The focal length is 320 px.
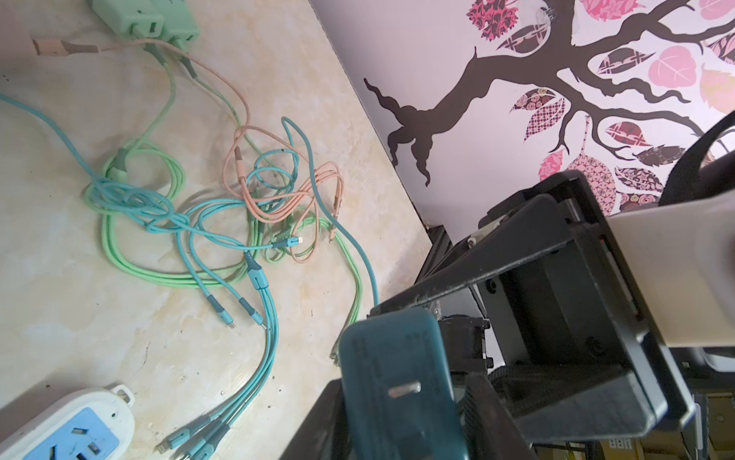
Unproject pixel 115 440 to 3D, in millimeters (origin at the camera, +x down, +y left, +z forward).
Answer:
(133, 169, 251)

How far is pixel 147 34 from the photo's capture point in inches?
12.98

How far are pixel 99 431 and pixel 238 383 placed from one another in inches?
4.50

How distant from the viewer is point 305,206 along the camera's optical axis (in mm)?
462

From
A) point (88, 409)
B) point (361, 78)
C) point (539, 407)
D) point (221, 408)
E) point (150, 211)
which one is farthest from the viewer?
point (361, 78)

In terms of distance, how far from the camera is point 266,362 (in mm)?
372

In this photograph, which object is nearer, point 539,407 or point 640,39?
point 539,407

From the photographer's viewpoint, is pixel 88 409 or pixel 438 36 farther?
pixel 438 36

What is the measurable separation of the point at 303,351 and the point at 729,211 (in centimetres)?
40.1

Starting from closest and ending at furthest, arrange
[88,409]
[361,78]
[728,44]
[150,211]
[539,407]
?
[539,407] → [88,409] → [150,211] → [728,44] → [361,78]

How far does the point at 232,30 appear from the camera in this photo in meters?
0.436

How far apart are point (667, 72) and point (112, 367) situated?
0.752 m

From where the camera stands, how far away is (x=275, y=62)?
0.481 meters

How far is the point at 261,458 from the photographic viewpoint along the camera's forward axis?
349 mm

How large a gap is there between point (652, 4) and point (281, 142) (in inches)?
22.24

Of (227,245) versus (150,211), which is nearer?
(150,211)

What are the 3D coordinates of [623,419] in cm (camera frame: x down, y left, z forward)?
(6.0, -8.7, 10.3)

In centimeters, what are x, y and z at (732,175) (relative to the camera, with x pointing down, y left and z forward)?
(-2.3, -16.6, 12.6)

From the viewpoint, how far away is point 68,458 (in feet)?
0.769

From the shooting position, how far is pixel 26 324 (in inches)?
9.99

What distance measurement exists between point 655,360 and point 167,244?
36.5 cm

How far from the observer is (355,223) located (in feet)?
1.759

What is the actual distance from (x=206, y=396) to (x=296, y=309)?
121 mm
